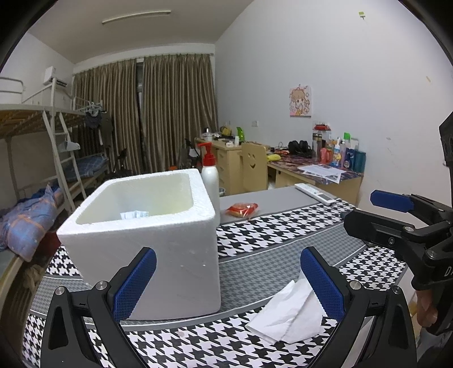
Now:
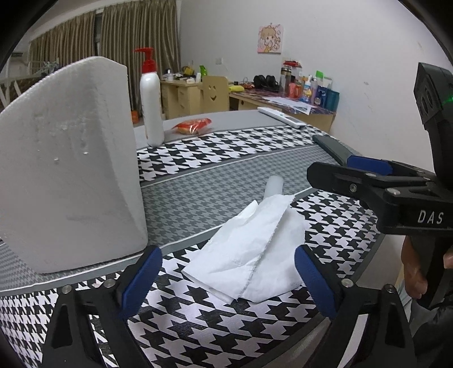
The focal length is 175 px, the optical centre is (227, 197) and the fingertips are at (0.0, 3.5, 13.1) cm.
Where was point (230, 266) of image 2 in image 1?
[276, 323]
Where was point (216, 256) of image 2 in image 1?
[268, 317]
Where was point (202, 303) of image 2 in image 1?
[256, 344]
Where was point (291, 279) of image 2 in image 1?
[312, 331]
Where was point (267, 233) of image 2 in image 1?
[299, 305]
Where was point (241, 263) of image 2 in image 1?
[283, 321]
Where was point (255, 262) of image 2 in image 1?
[291, 320]
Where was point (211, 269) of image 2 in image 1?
[265, 324]
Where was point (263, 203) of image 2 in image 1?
[298, 284]
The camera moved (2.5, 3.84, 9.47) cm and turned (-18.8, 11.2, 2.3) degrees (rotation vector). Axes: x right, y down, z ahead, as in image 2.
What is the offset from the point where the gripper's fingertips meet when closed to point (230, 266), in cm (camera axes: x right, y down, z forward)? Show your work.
Match in image 1: (276, 323)
Lens distortion: too large to triangulate
Depth ≈ 11.7 cm
Right of the camera ≈ 0.2 cm
Down from the camera ≈ 4.9 cm
Offset = (right, down, depth) - fingertips = (0.2, 4.9, 11.7) - (0.0, 3.5, 13.1) = (0.2, 1.4, -1.4) cm
If I closed now, would that point be between the fingertips? maybe
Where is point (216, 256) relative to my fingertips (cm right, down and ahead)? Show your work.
Match in image 1: (268, 317)
Lens distortion: too large to triangulate
Depth ≈ 12.2 cm
Right of the camera ≈ -0.9 cm
Down from the camera ≈ 4.3 cm
Offset = (right, down, depth) - fingertips = (-0.9, 4.3, 12.2) - (0.0, 3.5, 13.1) = (-0.9, 0.8, -0.9) cm
If I closed now, would that point be between the fingertips? yes
